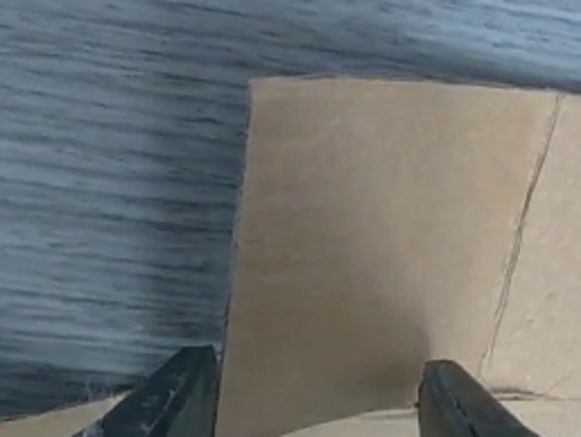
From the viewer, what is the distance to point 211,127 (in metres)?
0.144

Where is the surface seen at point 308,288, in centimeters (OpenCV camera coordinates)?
(0.3, 1.1, 13.7)

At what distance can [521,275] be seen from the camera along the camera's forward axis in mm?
161

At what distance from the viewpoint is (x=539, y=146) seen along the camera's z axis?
6.07 inches

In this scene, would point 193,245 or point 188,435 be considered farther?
point 193,245

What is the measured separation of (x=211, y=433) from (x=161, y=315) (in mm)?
22

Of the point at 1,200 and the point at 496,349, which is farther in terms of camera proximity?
the point at 496,349

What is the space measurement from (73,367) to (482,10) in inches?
3.58

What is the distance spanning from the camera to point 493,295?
6.34 inches

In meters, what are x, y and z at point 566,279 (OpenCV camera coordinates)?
(0.052, 0.011, 0.164)

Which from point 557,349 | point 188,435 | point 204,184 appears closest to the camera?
point 188,435

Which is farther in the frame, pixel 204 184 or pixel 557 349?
pixel 557 349

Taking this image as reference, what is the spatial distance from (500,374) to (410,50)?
64 millimetres

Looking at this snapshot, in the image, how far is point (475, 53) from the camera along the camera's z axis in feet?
0.487

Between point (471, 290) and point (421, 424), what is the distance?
25 mm

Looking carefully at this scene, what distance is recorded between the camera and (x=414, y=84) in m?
0.134

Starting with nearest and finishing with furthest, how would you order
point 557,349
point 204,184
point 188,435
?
point 188,435
point 204,184
point 557,349

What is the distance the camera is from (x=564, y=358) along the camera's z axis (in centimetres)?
16.8

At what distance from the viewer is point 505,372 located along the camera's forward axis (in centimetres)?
16.7

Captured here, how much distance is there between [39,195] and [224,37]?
0.038 meters

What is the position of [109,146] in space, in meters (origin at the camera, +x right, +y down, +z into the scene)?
(-0.028, -0.011, 0.142)

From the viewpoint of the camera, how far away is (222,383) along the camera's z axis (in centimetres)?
13.5

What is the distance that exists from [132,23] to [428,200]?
5.4 centimetres
